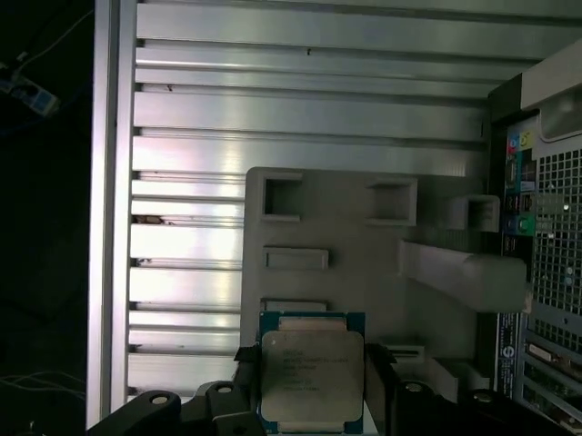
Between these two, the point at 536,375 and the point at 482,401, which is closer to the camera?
the point at 482,401

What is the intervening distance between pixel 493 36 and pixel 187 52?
0.280 metres

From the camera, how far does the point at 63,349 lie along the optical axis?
1095 mm

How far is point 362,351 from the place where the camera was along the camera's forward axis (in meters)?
0.145

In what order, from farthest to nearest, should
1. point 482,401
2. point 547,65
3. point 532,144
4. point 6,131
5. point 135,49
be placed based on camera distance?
point 6,131 > point 135,49 > point 532,144 > point 547,65 > point 482,401

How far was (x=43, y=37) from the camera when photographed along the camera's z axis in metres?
1.073

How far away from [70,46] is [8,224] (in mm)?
569

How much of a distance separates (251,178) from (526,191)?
22.7 cm

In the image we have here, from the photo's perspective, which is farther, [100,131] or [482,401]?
[100,131]

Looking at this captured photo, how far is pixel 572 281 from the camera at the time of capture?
24.0 cm

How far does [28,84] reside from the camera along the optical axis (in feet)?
3.430

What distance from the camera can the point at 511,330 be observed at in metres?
0.317

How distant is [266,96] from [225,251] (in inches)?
5.68

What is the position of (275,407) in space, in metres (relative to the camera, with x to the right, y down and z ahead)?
(-0.006, 0.074, 0.143)

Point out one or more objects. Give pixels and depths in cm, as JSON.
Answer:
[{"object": "slatted aluminium table", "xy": [272, 117], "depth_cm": 32.4}, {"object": "cpu", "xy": [311, 368], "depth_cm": 14.3}]

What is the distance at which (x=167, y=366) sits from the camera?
12.92 inches

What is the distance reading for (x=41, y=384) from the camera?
3.628 ft

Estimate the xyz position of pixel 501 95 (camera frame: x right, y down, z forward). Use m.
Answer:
(0.177, -0.107, 0.300)
